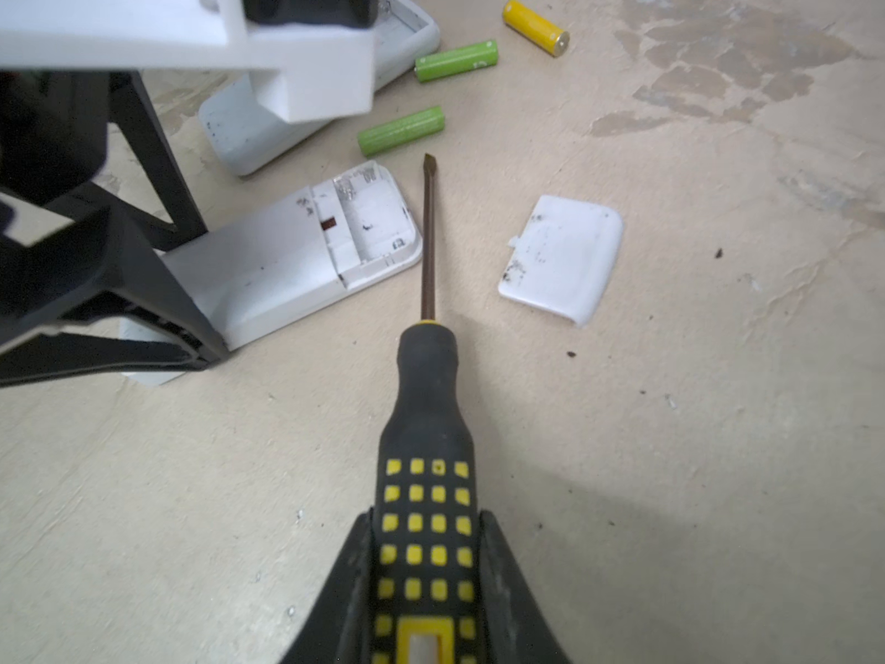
How far must the end effector move forward until its tips are level with the yellow battery located at (548, 37)?
Still 169 millimetres.
To point the jaws dead-on at the lime green battery located at (474, 56), how much should they move horizontally and vertically in the gripper frame?
Shift 30 millimetres right and 118 millimetres up.
How far to the left or right of where the gripper is pointing is the yellow battery located at (548, 37)?
Roughly 66 millimetres right.
Find the distance between the lime green battery located at (474, 56) and the camera.
Around 194 millimetres.
Work out whether, in its camera frame, the gripper shifts up or down to point straight at the screwdriver located at (426, 524).
Up.
